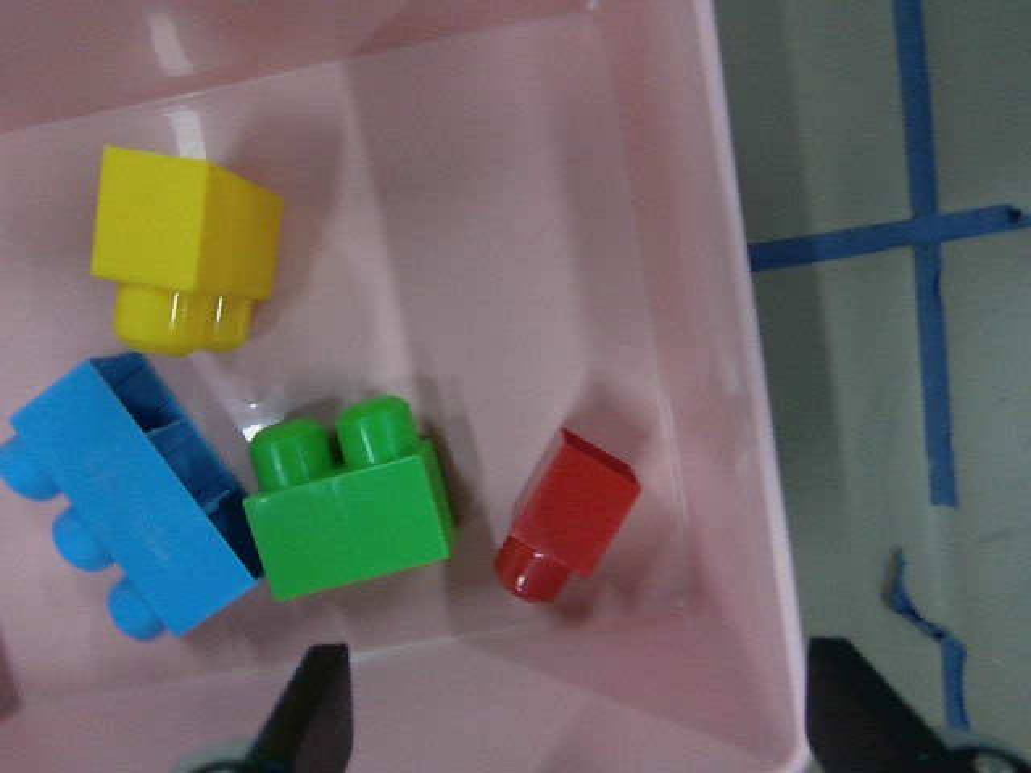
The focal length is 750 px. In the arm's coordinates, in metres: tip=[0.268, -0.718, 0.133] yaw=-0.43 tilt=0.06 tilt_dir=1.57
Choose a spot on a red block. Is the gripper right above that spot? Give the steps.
Red block: at (571, 519)
Where the gripper would land: (561, 533)
Gap right in the image ≈ 0.003 m
Gap up in the image ≈ 0.005 m
Image right, in the arm's axes = (cos(yaw), sin(yaw)) = (cos(-0.43), sin(-0.43)) = (0.909, -0.417)
Image up, in the arm's axes = (-sin(yaw), cos(yaw)) = (0.417, 0.909)
Move = gap right · image right + gap up · image up = 0.003 · (0.909, -0.417) + 0.005 · (0.417, 0.909) = (0.005, 0.003) m
Target = tip + move = (0.268, -0.718) + (0.005, 0.003) = (0.273, -0.715) m
Length of the move = √(0.005² + 0.003²) = 0.006 m
Lined up (within 0.02 m)? 0.006 < 0.02, so yes
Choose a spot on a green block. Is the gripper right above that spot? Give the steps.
Green block: at (334, 524)
Where the gripper would land: (561, 533)
Gap right in the image ≈ -0.079 m
Gap up in the image ≈ 0.007 m
Image right, in the arm's axes = (cos(yaw), sin(yaw)) = (cos(-0.43), sin(-0.43)) = (0.909, -0.417)
Image up, in the arm's axes = (-sin(yaw), cos(yaw)) = (0.417, 0.909)
Move = gap right · image right + gap up · image up = -0.079 · (0.909, -0.417) + 0.007 · (0.417, 0.909) = (-0.069, 0.039) m
Target = tip + move = (0.268, -0.718) + (-0.069, 0.039) = (0.199, -0.679) m
Length of the move = √((-0.069)² + 0.039²) = 0.079 m
Lined up (within 0.02 m)? 0.079 ≥ 0.02, so no
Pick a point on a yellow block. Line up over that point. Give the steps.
Yellow block: at (187, 232)
Where the gripper would land: (561, 533)
Gap right in the image ≈ -0.110 m
Gap up in the image ≈ 0.103 m
Image right, in the arm's axes = (cos(yaw), sin(yaw)) = (cos(-0.43), sin(-0.43)) = (0.909, -0.417)
Image up, in the arm's axes = (-sin(yaw), cos(yaw)) = (0.417, 0.909)
Move = gap right · image right + gap up · image up = -0.110 · (0.909, -0.417) + 0.103 · (0.417, 0.909) = (-0.057, 0.139) m
Target = tip + move = (0.268, -0.718) + (-0.057, 0.139) = (0.211, -0.579) m
Length of the move = √((-0.057)² + 0.139²) = 0.150 m
Lined up to begin with (within 0.02 m)? 0.150 ≥ 0.02, so no
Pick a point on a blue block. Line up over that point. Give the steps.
Blue block: at (105, 438)
Where the gripper would land: (561, 533)
Gap right in the image ≈ -0.155 m
Gap up in the image ≈ 0.038 m
Image right, in the arm's axes = (cos(yaw), sin(yaw)) = (cos(-0.43), sin(-0.43)) = (0.909, -0.417)
Image up, in the arm's axes = (-sin(yaw), cos(yaw)) = (0.417, 0.909)
Move = gap right · image right + gap up · image up = -0.155 · (0.909, -0.417) + 0.038 · (0.417, 0.909) = (-0.125, 0.099) m
Target = tip + move = (0.268, -0.718) + (-0.125, 0.099) = (0.143, -0.619) m
Length of the move = √((-0.125)² + 0.099²) = 0.159 m
Lined up to begin with (within 0.02 m)? 0.159 ≥ 0.02, so no
